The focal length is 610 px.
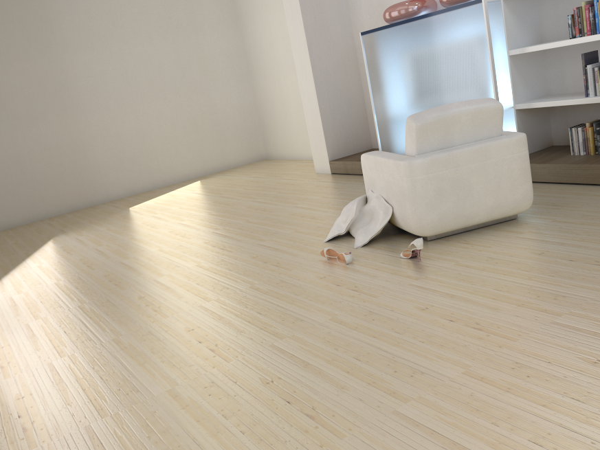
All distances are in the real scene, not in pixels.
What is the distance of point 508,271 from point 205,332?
1660mm

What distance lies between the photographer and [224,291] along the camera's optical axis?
3.90 m

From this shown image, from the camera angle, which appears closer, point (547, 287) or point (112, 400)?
point (112, 400)

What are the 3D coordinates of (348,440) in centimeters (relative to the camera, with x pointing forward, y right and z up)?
(209, 17, -73)

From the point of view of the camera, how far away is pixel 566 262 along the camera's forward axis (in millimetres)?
3265

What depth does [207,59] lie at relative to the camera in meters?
9.76

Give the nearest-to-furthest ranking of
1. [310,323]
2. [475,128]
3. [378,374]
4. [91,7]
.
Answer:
[378,374] → [310,323] → [475,128] → [91,7]

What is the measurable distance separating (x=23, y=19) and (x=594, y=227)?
7.76m

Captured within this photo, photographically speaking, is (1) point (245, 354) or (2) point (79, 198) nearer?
(1) point (245, 354)

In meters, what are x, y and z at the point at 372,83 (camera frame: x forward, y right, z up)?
(6.50, 0.77, 1.51)

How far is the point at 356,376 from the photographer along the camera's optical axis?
8.23ft

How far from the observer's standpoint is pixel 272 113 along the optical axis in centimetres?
982

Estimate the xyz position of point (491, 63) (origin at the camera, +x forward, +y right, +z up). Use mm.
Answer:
(5147, 1608, 1361)

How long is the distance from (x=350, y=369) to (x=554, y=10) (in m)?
4.15

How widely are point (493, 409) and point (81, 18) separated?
8422mm

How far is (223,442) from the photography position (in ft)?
7.28

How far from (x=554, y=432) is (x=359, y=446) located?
61 centimetres

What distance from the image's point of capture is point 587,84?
4.80m

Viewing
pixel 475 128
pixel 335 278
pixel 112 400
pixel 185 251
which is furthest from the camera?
pixel 185 251

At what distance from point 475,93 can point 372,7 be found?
7.78 ft

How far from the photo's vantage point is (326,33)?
7361 mm

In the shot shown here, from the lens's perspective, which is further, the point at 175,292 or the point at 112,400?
the point at 175,292

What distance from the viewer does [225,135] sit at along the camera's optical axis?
10.1 meters
